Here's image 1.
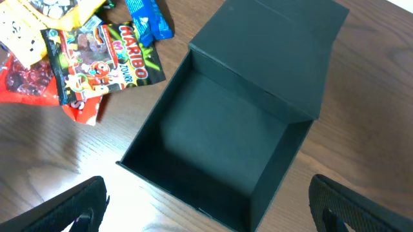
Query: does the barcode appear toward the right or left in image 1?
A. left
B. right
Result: A
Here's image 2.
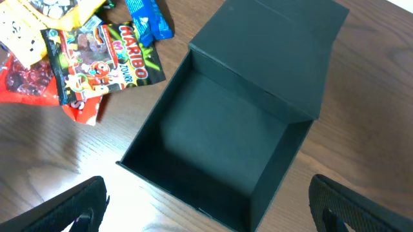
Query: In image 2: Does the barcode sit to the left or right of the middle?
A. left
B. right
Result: A
